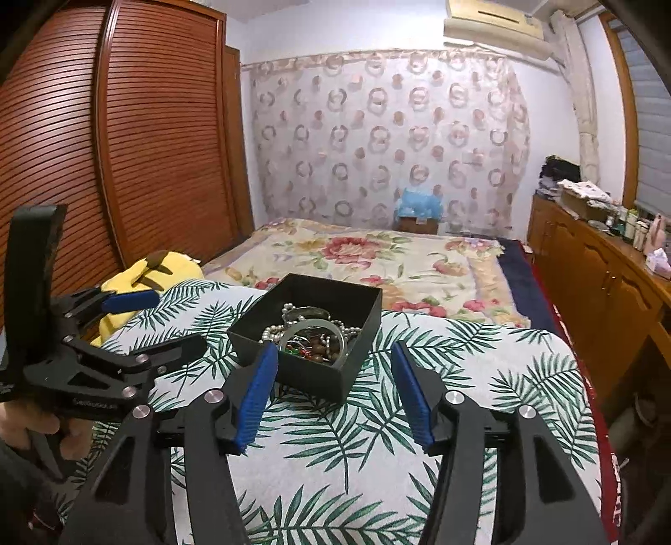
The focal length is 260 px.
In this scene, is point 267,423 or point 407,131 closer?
point 267,423

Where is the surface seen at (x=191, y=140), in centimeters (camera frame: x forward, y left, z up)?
(92.2, 65.4, 65.6)

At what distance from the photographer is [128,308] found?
0.17m

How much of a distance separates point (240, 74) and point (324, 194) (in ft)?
4.63

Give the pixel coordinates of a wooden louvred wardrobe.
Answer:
(126, 146)

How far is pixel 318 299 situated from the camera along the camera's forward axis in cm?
33.2

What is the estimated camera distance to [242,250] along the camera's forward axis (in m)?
1.17

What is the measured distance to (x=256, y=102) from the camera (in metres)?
1.80

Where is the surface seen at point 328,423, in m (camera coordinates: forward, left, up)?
(0.211, 0.005, -0.128)

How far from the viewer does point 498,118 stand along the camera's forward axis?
1348 mm

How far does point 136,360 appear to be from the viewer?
100 millimetres

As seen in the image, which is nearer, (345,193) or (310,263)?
(310,263)

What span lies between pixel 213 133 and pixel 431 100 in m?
1.54

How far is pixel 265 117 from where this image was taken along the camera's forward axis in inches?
73.37

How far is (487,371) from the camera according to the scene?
23.8 centimetres

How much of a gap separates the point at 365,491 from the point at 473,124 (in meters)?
2.13

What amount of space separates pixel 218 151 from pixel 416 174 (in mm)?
1444

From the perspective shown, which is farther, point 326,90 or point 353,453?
point 326,90
